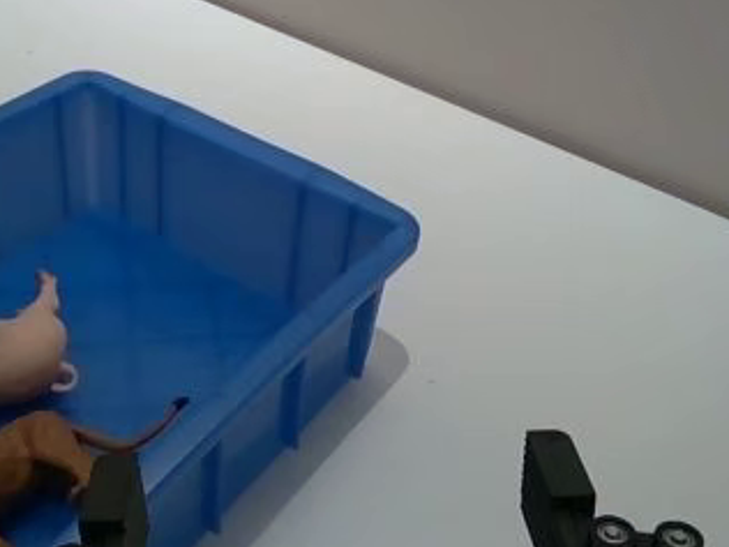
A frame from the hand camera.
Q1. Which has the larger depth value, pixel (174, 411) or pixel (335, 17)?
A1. pixel (335, 17)

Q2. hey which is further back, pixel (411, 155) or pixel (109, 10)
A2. pixel (109, 10)

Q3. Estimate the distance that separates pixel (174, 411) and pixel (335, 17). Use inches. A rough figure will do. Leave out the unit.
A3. 13

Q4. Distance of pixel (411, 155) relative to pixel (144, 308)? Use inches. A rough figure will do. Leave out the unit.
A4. 8

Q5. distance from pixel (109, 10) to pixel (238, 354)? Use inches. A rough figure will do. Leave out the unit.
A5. 13

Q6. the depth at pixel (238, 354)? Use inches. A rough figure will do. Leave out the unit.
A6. 15

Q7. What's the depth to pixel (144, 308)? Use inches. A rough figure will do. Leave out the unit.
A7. 15

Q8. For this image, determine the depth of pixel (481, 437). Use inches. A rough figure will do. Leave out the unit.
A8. 14

